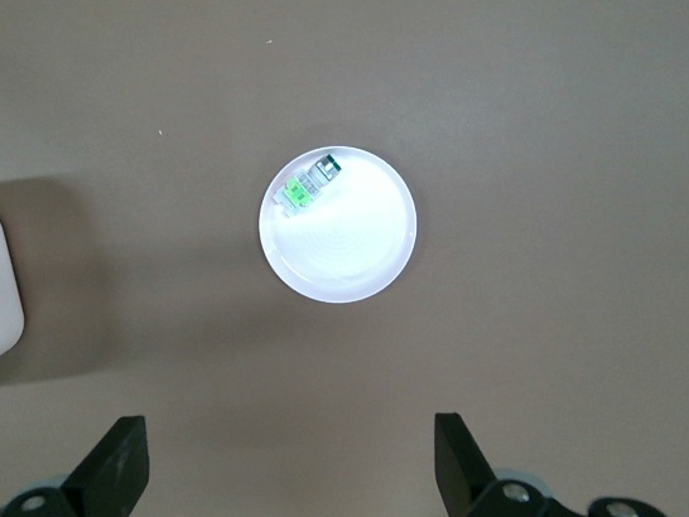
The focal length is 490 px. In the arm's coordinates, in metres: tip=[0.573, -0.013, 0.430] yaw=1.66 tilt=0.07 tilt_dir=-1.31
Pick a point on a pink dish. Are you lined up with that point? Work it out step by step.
Pink dish: pixel (352, 257)
Where the gripper would land: (335, 250)
Offset right in the image ~ 0.020 m
Offset up in the image ~ -0.009 m
Image right, in the arm's axes = (cos(yaw), sin(yaw)) = (cos(1.66), sin(1.66)) = (-0.089, 0.996)
Image up, in the arm's axes = (-sin(yaw), cos(yaw)) = (-0.996, -0.089)
Move = offset right * image right + offset up * image up = 0.020 * (-0.089, 0.996) + (-0.009) * (-0.996, -0.089) = (0.007, 0.021) m
New position = tip + move = (0.573, -0.013) + (0.007, 0.021) = (0.580, 0.008) m
Length of the move = sqrt(0.007**2 + 0.021**2) = 0.022 m
Lined up (within 0.02 m)? 0.022 >= 0.02, so no
